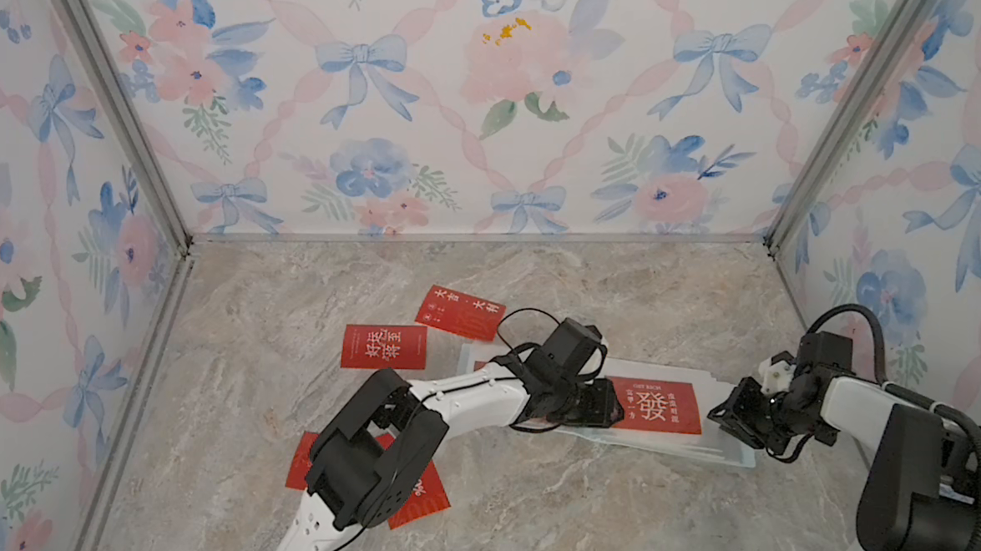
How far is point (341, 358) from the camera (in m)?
1.056
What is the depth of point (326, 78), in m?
1.008
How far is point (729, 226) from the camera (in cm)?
125.3
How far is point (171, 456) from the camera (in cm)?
94.6
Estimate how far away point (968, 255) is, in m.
0.817
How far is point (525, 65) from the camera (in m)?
0.987
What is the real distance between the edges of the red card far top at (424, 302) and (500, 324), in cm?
14.2
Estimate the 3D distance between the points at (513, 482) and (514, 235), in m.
0.534
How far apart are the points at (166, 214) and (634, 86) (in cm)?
87.5
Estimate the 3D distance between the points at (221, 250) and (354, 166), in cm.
31.9
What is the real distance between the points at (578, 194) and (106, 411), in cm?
90.9
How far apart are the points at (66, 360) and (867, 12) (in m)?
1.282
